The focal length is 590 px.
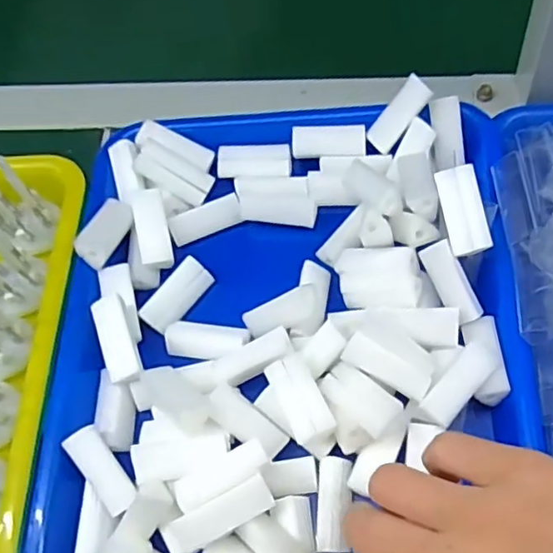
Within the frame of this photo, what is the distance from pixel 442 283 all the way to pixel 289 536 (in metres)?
0.153

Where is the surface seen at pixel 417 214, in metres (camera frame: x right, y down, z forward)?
(0.077, -0.033, 0.318)

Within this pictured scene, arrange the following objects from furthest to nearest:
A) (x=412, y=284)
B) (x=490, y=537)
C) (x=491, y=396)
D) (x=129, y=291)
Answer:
(x=129, y=291)
(x=412, y=284)
(x=491, y=396)
(x=490, y=537)

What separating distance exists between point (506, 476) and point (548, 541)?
0.026m

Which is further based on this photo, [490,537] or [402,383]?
[402,383]

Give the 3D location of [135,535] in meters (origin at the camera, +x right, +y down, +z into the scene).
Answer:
(-0.067, 0.124, 0.280)

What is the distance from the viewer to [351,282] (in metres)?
0.335

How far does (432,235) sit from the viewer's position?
31.5 centimetres

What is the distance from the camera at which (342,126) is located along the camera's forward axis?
379 mm

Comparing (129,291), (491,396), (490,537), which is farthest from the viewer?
(129,291)

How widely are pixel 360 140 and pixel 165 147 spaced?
0.392ft

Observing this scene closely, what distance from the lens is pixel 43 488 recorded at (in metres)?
0.300

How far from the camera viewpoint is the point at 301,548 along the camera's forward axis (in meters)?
0.266

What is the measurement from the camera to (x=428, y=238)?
31.6 cm

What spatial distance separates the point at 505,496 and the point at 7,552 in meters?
0.234

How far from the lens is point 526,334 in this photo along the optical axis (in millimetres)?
295

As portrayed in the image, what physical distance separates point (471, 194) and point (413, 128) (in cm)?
7.0

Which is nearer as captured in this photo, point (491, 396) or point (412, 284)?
point (491, 396)

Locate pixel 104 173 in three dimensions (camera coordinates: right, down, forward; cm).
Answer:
(-10.3, -6.1, 39.3)

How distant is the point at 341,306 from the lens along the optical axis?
0.337m

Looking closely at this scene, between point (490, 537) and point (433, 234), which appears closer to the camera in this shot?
point (490, 537)

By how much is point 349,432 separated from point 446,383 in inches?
2.14

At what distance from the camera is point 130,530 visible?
28.0 cm
